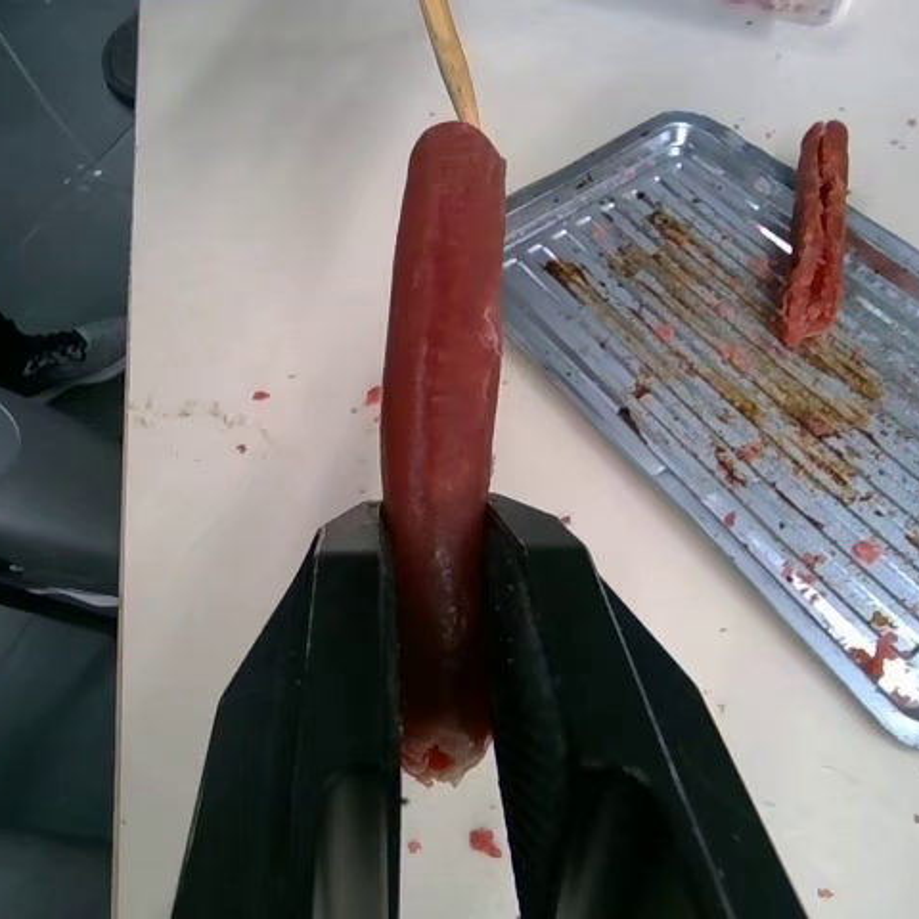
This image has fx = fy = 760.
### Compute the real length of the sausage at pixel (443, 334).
Maybe 8.6 cm.

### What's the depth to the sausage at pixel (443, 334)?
Looks like 9.3 cm.

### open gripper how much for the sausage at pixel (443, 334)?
Maybe 1.3 cm.

